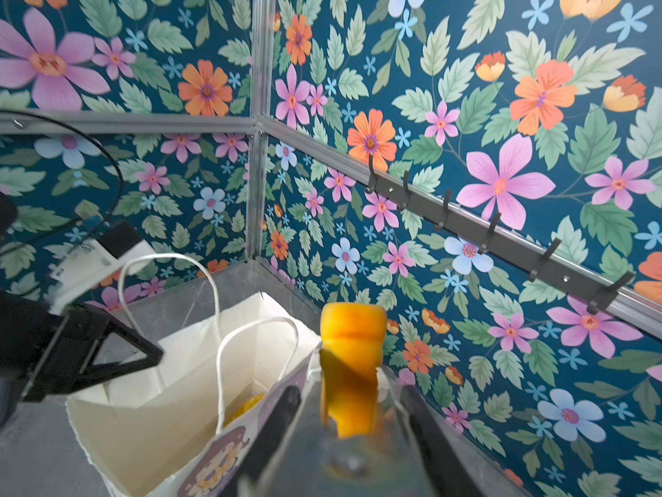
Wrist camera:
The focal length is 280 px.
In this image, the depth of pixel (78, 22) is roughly 45 cm.
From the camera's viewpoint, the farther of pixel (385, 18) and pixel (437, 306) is pixel (437, 306).
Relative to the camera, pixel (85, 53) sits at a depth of 47 cm.
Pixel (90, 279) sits 25 cm from the camera.
